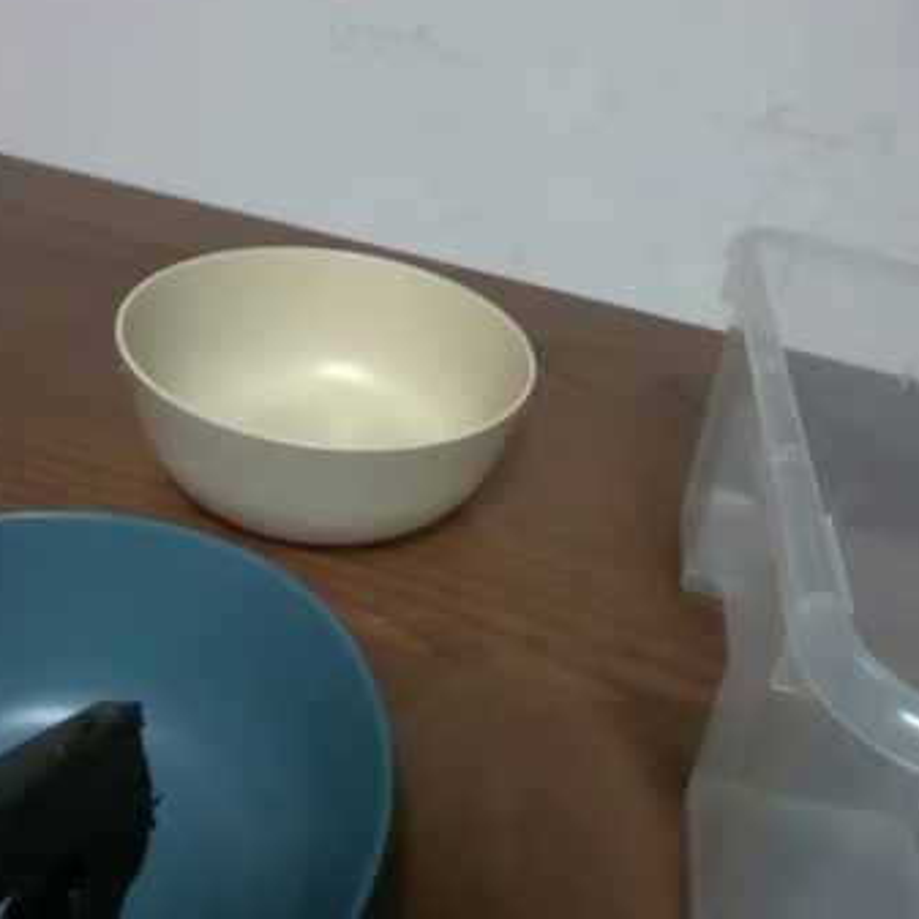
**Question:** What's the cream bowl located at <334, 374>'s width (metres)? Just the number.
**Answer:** 0.148

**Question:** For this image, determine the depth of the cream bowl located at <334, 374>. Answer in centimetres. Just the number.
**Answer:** 43.9

